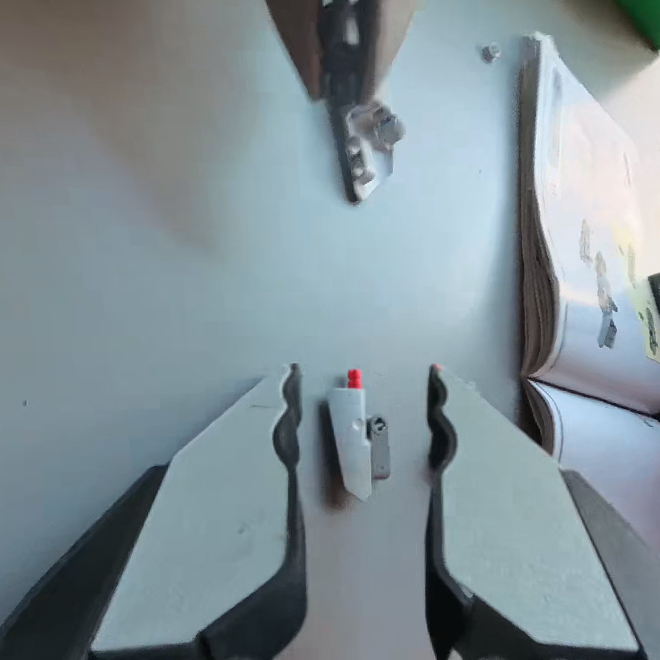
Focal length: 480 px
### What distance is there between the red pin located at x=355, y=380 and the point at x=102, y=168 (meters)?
0.096m

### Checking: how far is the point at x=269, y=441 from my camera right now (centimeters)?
9.9cm

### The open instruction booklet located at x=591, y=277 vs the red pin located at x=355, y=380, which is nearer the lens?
the red pin

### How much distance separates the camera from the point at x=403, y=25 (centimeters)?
12.5cm

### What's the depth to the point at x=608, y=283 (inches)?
10.3in

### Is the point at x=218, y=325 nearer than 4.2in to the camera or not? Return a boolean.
false

